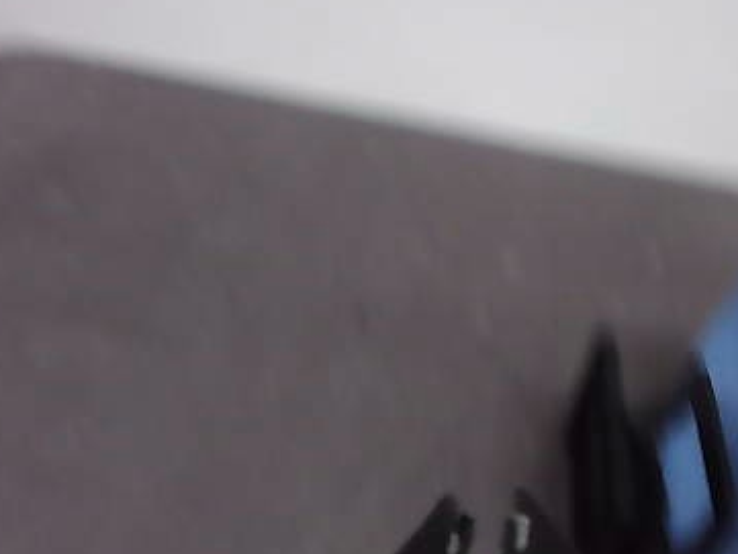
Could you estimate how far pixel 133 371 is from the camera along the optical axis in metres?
0.531

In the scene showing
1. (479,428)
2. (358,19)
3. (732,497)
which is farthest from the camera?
(358,19)

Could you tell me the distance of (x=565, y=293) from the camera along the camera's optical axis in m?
0.638

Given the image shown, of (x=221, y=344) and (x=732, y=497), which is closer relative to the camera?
(x=732, y=497)

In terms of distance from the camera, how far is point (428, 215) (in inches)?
27.48

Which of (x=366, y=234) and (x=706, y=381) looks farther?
(x=366, y=234)

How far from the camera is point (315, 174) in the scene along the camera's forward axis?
2.384ft

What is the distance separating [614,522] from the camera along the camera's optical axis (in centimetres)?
38.4

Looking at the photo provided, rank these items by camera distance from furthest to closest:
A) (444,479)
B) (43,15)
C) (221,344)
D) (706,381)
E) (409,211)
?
(43,15), (409,211), (221,344), (444,479), (706,381)

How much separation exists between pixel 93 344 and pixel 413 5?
1.252 ft

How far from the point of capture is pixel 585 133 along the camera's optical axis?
790mm

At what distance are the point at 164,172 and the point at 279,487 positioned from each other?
0.309 meters

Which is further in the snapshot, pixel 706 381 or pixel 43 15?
pixel 43 15

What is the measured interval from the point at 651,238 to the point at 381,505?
357 mm

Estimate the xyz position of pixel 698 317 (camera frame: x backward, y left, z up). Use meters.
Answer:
(-0.632, -0.231, -0.029)

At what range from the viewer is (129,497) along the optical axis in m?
0.462

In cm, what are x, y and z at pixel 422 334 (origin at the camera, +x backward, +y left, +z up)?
(-58.4, -3.3, -3.6)

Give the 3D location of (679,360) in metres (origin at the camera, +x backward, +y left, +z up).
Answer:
(-0.591, -0.204, -0.055)

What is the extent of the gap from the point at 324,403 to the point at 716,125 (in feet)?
1.460

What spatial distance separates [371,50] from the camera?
786 mm

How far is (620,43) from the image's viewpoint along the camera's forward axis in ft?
2.420

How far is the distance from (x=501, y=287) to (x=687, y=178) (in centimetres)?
27.0

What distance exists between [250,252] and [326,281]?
0.184 ft
